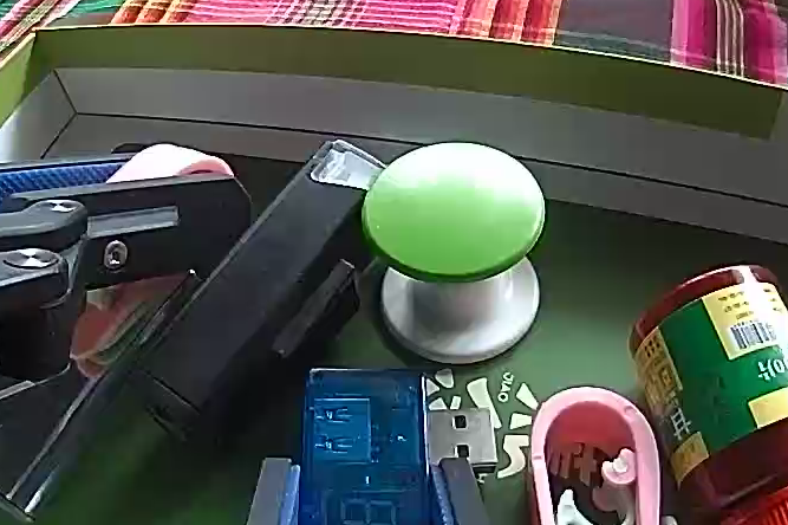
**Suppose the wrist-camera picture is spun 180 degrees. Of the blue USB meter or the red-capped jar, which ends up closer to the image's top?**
the blue USB meter

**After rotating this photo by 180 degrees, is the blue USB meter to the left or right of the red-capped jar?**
right

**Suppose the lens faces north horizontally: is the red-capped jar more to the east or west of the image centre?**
east

